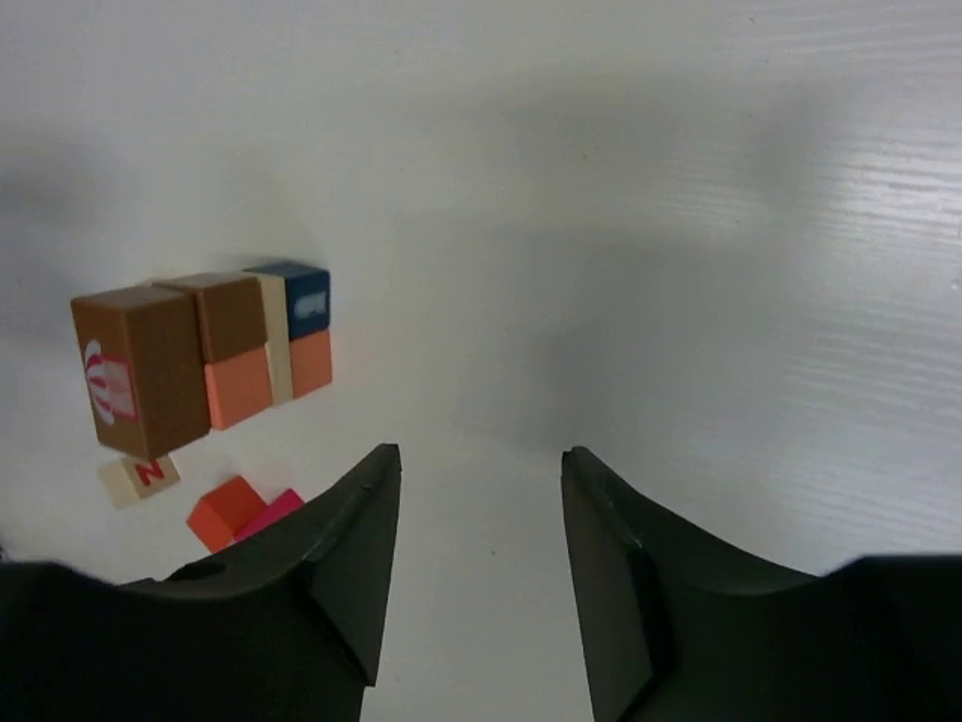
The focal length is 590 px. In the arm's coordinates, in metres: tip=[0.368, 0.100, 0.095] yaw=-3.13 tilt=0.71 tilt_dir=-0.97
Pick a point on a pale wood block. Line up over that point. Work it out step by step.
Pale wood block: at (131, 480)
Going straight down, the gripper lands at: (598, 354)
Gap right in the image ≈ -0.283 m
Gap up in the image ≈ -0.105 m
Image right, in the arm's axes = (cos(yaw), sin(yaw)) = (cos(-3.13), sin(-3.13)) = (-1.000, -0.012)
Image up, in the arm's axes = (-sin(yaw), cos(yaw)) = (0.012, -1.000)
Move = gap right × image right + gap up × image up = -0.283 × (-1.000, -0.012) + (-0.105) × (0.012, -1.000) = (0.282, 0.108) m
Target = tip + move = (0.368, 0.100) + (0.282, 0.108) = (0.650, 0.208) m
Distance to move = √(0.282² + 0.108²) = 0.302 m
Already lined up (within 0.02 m)? 0.302 ≥ 0.02, so no
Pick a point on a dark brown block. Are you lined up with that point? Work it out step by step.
Dark brown block: at (139, 337)
Going straight down, the gripper lands at: (598, 354)
Gap right in the image ≈ -0.137 m
Gap up in the image ≈ 0.016 m
Image right, in the arm's axes = (cos(yaw), sin(yaw)) = (cos(-3.13), sin(-3.13)) = (-1.000, -0.012)
Image up, in the arm's axes = (-sin(yaw), cos(yaw)) = (0.012, -1.000)
Move = gap right × image right + gap up × image up = -0.137 × (-1.000, -0.012) + 0.016 × (0.012, -1.000) = (0.137, -0.014) m
Target = tip + move = (0.368, 0.100) + (0.137, -0.014) = (0.505, 0.086) m
Distance to move = √(0.137² + (-0.014)²) = 0.138 m
Lined up (within 0.02 m)? 0.138 ≥ 0.02, so no
